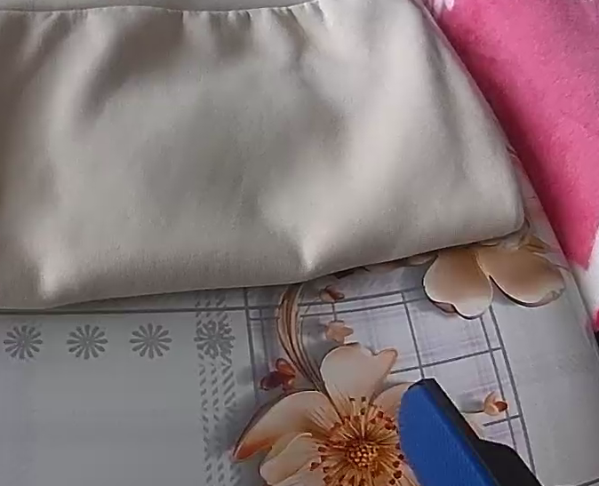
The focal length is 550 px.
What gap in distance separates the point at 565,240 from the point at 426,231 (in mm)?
99

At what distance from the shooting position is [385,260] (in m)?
0.23

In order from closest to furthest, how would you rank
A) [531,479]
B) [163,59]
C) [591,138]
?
[531,479] < [163,59] < [591,138]

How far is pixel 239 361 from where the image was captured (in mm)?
202

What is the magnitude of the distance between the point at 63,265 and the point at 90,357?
0.04m

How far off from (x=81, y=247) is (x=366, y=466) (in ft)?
0.44

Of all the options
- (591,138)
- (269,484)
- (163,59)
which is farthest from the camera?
(591,138)

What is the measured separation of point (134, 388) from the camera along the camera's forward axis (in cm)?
18.7

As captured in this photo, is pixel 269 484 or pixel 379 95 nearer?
pixel 269 484

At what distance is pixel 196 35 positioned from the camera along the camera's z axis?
25.8 cm

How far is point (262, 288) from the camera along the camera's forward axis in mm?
221

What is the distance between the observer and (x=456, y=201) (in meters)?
0.22

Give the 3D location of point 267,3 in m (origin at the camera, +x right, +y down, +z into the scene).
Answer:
(-0.013, -0.134, 0.287)

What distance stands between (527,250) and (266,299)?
4.76 inches

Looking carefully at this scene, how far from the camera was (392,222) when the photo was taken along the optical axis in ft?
0.71

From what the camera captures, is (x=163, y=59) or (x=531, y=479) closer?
(x=531, y=479)

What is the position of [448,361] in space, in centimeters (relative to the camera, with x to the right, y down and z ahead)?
(6.0, 4.6, 20.8)

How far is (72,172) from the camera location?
0.20m

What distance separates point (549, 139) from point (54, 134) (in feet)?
0.86

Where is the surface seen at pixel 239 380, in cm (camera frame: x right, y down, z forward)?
(-2.1, 5.1, 19.8)

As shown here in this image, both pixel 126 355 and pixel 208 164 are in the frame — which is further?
pixel 208 164

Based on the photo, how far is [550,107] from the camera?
0.30m

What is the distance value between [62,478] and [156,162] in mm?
127
